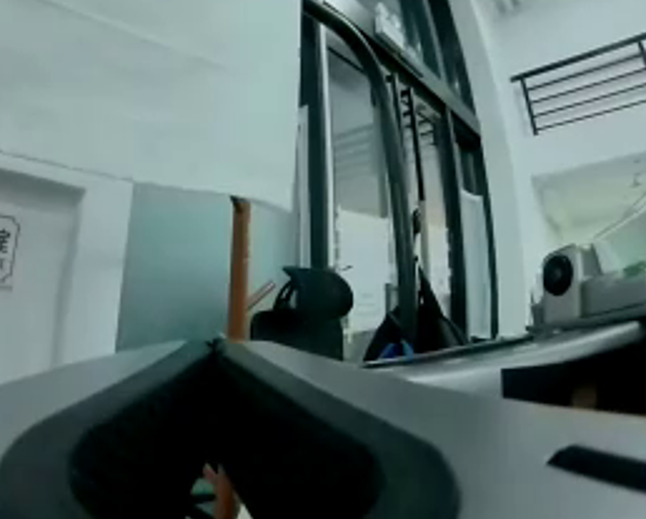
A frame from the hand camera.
Distance between the surface at (512, 267) and the surface at (301, 234) please
Use a full sentence.
=> The real-world distance between the surface at (512, 267) and the surface at (301, 234) is approximately 2.85 m.
Does the surface at (534, 96) appear deeper in the image than the surface at (301, 176)?
=> yes
What distance separates the surface at (537, 3) from the camera? Use a full sentence.
=> The camera is separated from the surface at (537, 3) by 4.60 m.
